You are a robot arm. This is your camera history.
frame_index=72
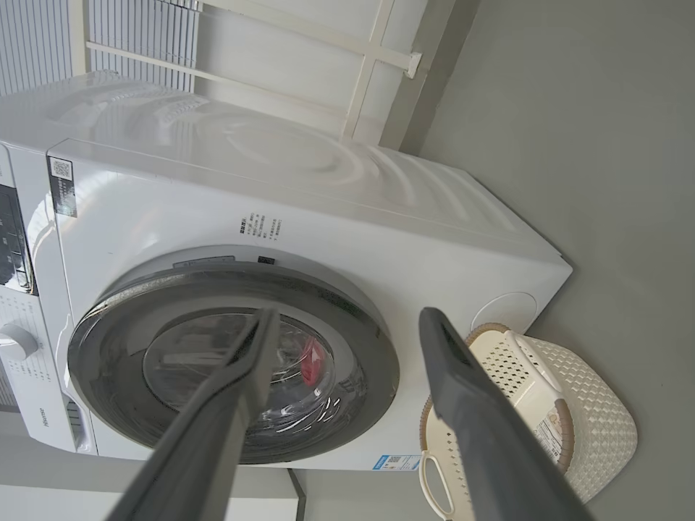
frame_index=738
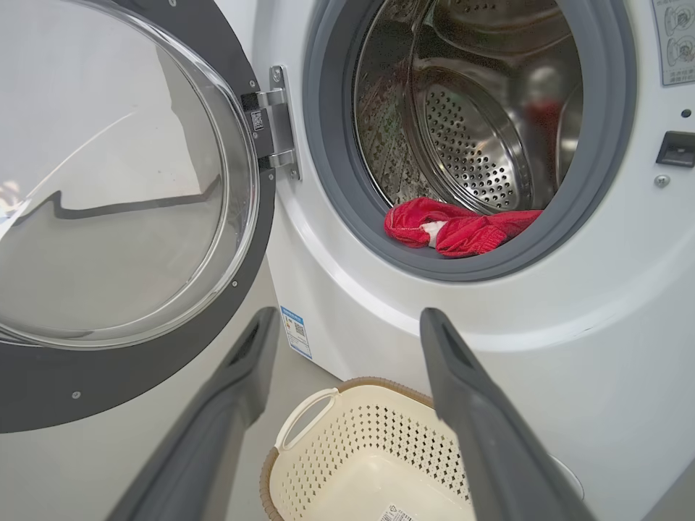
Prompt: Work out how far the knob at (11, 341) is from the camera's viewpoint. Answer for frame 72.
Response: 0.469 m

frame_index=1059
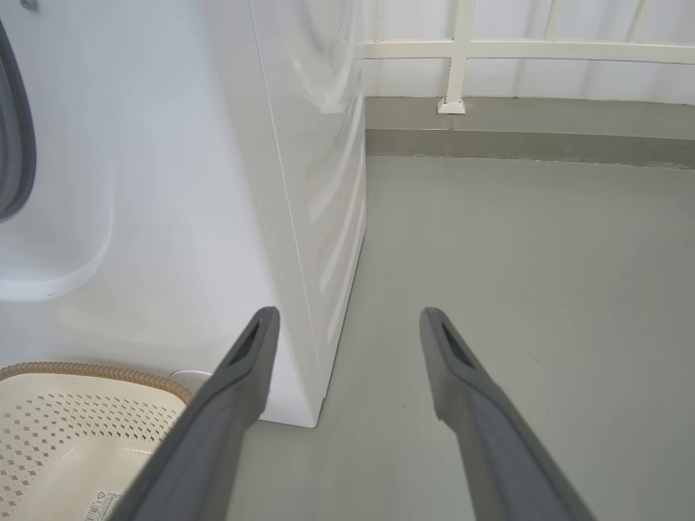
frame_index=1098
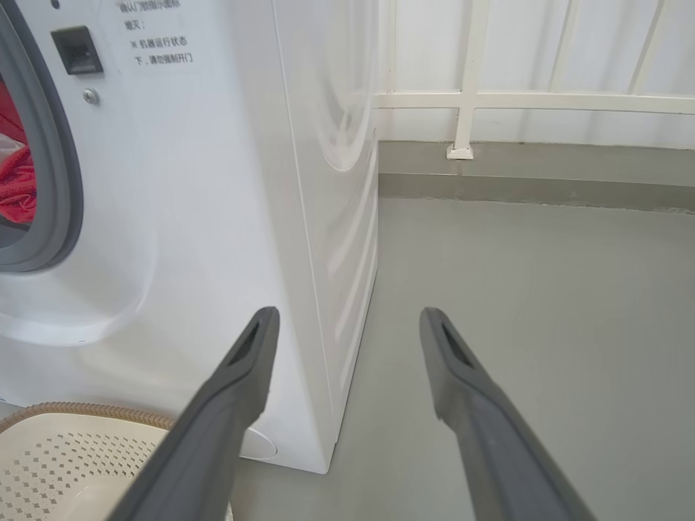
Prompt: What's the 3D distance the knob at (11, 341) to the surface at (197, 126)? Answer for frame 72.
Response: 0.423 m

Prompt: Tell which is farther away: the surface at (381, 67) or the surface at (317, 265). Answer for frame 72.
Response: The surface at (381, 67)

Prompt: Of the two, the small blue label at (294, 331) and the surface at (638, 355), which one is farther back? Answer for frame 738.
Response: The small blue label at (294, 331)

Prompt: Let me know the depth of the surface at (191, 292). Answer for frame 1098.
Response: 0.253 m

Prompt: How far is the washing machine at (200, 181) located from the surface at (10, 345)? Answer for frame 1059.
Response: 0.428 m

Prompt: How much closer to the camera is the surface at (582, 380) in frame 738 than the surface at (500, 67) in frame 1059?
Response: 0.754 m

